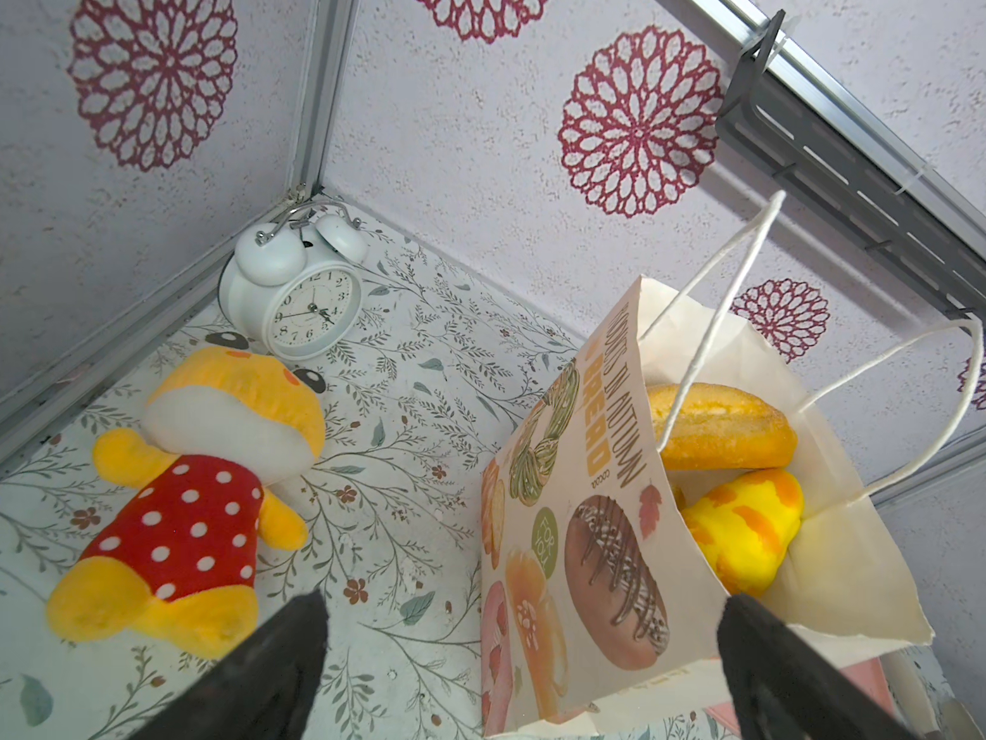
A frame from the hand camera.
Suppose the yellow-orange bun @ column 747, row 524 and the yellow plush toy @ column 201, row 499 swapped spots. In the image, which side of the yellow-orange bun @ column 747, row 524 would the yellow plush toy @ column 201, row 499 then be on: left or right? right
If I push the yellow plush toy @ column 201, row 499 from its right side, will it move toward the centre or away from the centre of the photo? away from the centre
Would the horizontal pixel coordinate of the centre be larger than that of the white alarm clock @ column 299, row 301? yes
If the gripper swept sideways toward the golden-brown loaf @ column 720, row 426, which of its sides, left or right, would the gripper reach first, as seen from the camera? left
Which of right or left would make the claim 'the golden-brown loaf @ column 720, row 426 isn't on the gripper's ___' the truth, judging by the camera view? left
With image rows numbered from the top starting at zero, is the row number of the white alarm clock @ column 299, row 301 larger than that of the yellow plush toy @ column 201, row 499? no
